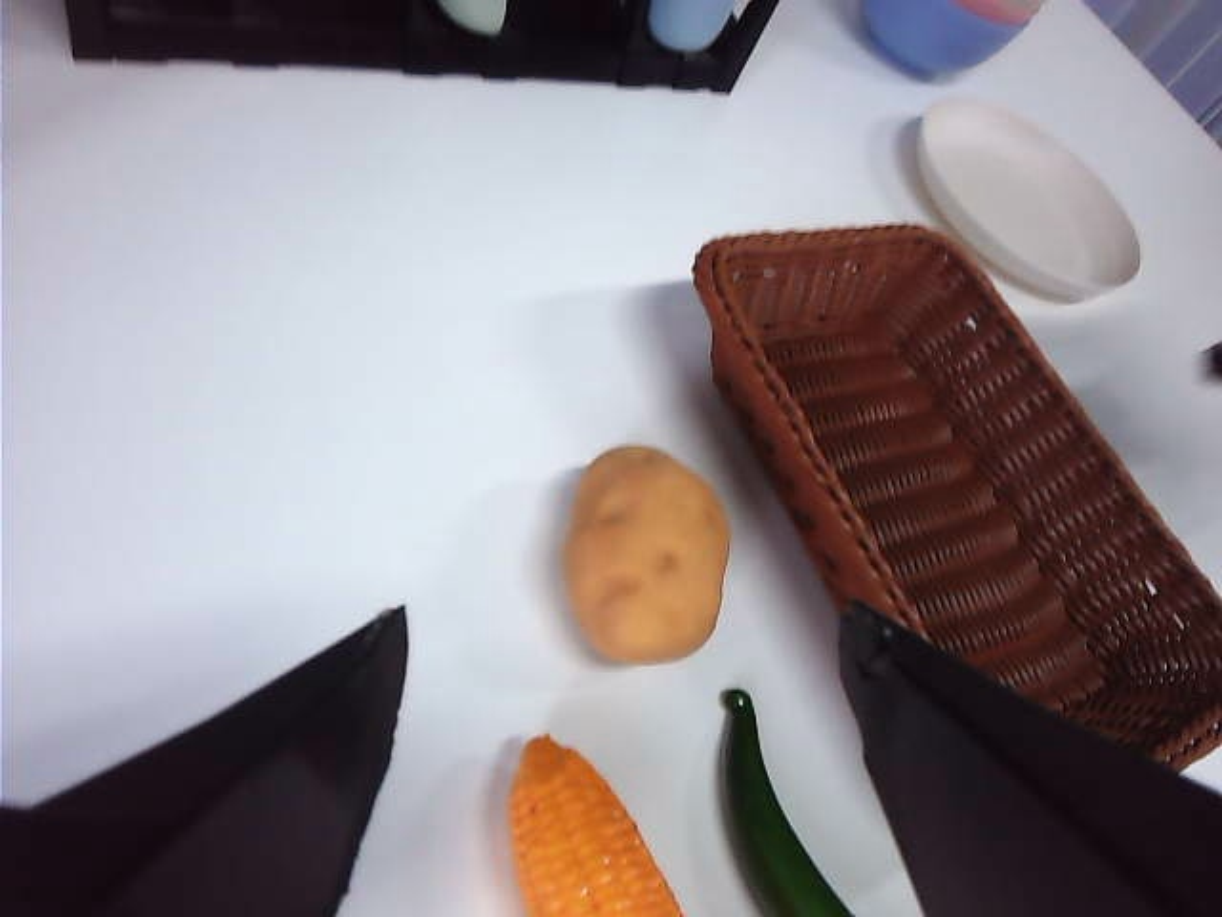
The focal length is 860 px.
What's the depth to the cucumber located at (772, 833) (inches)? 12.4
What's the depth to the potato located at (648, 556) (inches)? 12.4
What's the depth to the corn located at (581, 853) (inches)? 10.6
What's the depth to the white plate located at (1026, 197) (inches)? 27.2
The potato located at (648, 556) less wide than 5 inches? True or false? true
